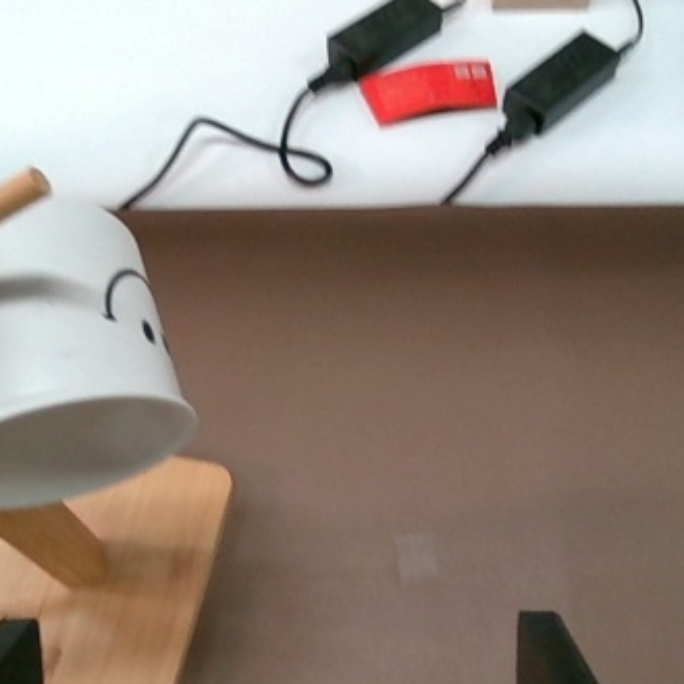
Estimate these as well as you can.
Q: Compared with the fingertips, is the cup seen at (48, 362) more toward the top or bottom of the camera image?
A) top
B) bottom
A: A)
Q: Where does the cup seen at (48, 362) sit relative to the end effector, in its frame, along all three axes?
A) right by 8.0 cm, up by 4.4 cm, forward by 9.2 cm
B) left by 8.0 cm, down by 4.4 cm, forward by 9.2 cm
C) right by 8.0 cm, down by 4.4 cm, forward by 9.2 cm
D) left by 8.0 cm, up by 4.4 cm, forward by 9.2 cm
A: D)
